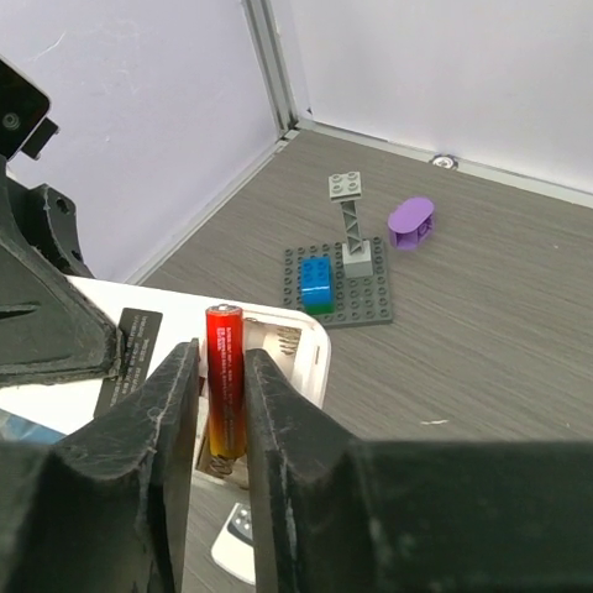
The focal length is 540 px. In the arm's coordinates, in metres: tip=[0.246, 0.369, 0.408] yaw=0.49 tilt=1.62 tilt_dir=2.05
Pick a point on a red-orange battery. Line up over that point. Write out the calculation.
Red-orange battery: at (225, 321)
Going straight down, the gripper lands at: (219, 358)
Error right in the image ≈ 0.006 m
Error up in the image ≈ 0.001 m
Image right, in the arm's axes = (cos(yaw), sin(yaw)) = (cos(0.49), sin(0.49)) = (0.882, 0.471)
Image up, in the arm's axes = (-sin(yaw), cos(yaw)) = (-0.471, 0.882)
Move = error right · image right + error up · image up = 0.006 · (0.882, 0.471) + 0.001 · (-0.471, 0.882) = (0.005, 0.004) m
Target = tip + move = (0.246, 0.369) + (0.005, 0.004) = (0.251, 0.373) m
Length of the move = √(0.005² + 0.004²) = 0.006 m
Already lined up (within 0.02 m)? 0.006 < 0.02, so yes
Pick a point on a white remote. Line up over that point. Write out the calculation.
White remote: at (232, 546)
Going straight down, the gripper lands at: (219, 358)
Error right in the image ≈ -0.114 m (as if seen from straight overhead; perspective puts the point's pixel right of the landing spot)
Error up in the image ≈ 0.070 m (as if seen from straight overhead; perspective puts the point's pixel below the landing spot)
Image right, in the arm's axes = (cos(yaw), sin(yaw)) = (cos(0.49), sin(0.49)) = (0.882, 0.471)
Image up, in the arm's axes = (-sin(yaw), cos(yaw)) = (-0.471, 0.882)
Move = error right · image right + error up · image up = -0.114 · (0.882, 0.471) + 0.070 · (-0.471, 0.882) = (-0.134, 0.008) m
Target = tip + move = (0.246, 0.369) + (-0.134, 0.008) = (0.112, 0.377) m
Length of the move = √((-0.134)² + 0.008²) = 0.134 m
Already lined up (within 0.02 m)? 0.134 ≥ 0.02, so no
